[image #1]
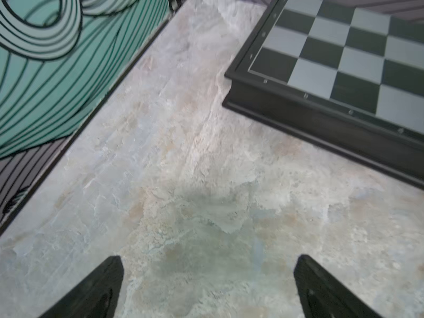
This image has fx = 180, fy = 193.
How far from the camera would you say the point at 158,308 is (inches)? 5.2 in
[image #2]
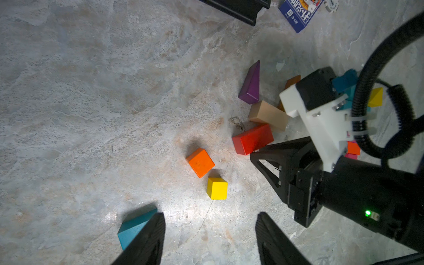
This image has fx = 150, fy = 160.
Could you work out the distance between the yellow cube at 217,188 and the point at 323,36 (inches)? 14.6 in
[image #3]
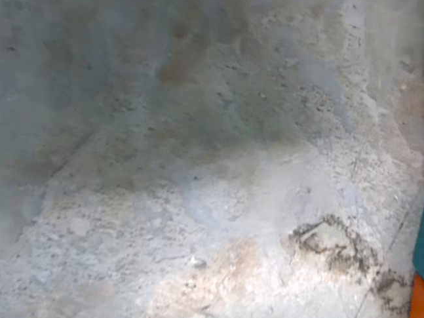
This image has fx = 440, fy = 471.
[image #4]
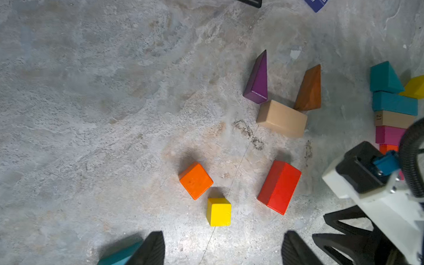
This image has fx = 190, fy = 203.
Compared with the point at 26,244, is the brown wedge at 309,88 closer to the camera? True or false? false
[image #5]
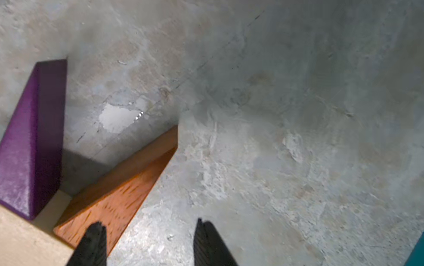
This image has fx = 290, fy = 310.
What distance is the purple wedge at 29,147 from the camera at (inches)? 4.3 in
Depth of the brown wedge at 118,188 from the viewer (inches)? 4.7 in
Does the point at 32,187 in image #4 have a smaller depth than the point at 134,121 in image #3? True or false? false
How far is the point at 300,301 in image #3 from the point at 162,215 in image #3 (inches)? 2.1 in
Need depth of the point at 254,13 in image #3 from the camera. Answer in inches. 4.8 in
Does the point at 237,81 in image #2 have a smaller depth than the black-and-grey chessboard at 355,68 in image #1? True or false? false
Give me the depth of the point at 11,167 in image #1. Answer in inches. 7.8 in
